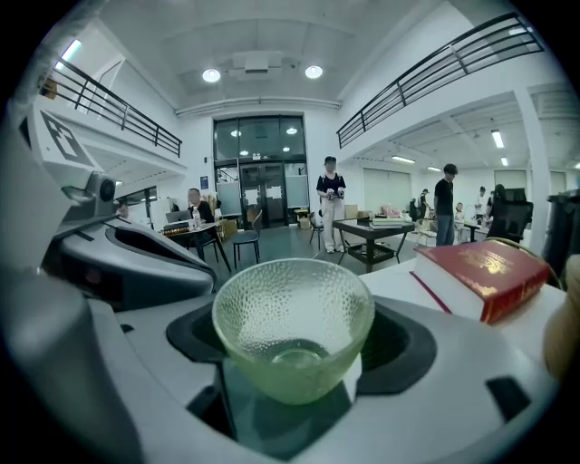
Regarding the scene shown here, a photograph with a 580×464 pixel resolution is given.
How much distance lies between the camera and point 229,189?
4821 mm

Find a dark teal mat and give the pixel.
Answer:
(271, 426)

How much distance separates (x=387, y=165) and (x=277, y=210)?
213.63 inches

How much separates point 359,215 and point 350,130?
326.6 cm

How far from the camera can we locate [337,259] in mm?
2025

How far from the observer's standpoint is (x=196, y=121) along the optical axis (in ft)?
12.333

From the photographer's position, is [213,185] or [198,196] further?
[213,185]

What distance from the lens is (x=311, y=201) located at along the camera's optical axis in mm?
5102

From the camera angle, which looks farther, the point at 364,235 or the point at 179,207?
the point at 179,207

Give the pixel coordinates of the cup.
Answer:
(293, 317)

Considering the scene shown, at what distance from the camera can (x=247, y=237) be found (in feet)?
6.974

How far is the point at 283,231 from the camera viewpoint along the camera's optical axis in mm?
4450

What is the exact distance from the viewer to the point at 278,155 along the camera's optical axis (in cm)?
488.0

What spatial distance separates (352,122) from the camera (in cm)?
377.3

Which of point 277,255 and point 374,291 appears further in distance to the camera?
point 277,255

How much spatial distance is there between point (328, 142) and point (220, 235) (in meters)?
5.168

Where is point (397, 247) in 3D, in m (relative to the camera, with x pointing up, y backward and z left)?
(-0.379, -2.288, -2.023)

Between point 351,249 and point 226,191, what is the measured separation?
4.954m

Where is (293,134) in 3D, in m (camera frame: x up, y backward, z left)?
(3.757, -4.822, 0.035)
